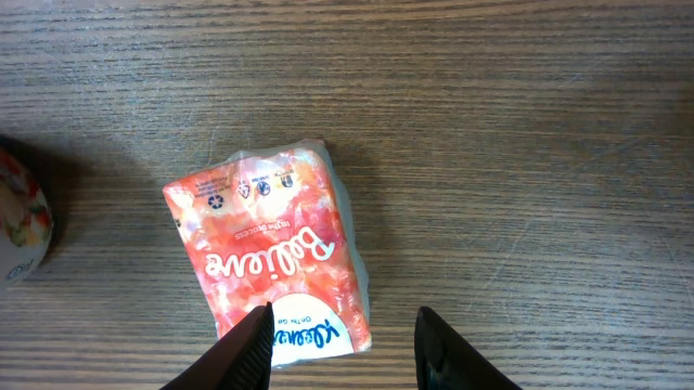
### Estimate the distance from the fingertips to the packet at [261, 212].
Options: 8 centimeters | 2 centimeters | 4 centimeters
4 centimeters

